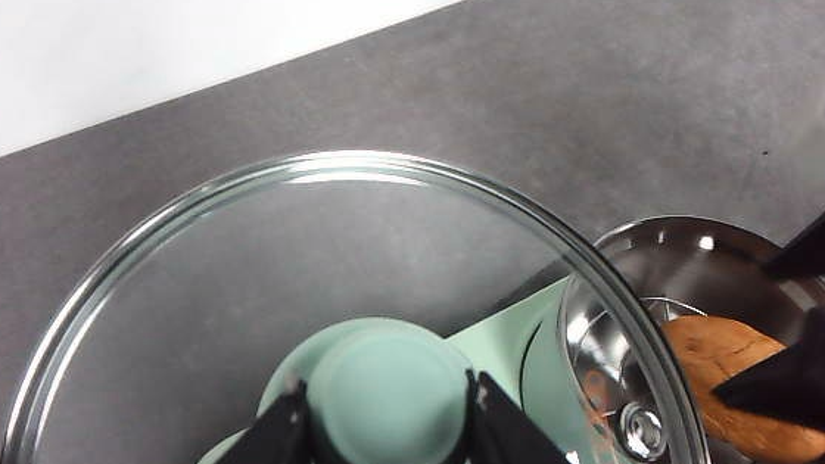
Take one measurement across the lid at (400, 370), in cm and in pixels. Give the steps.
Real span ≈ 15.3 cm
Endpoints: (28, 370), (676, 370)
Span in pixels = 676 − 28 = 648 px
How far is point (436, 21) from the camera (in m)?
0.652
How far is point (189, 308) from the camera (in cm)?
39.5
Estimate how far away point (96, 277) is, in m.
0.164
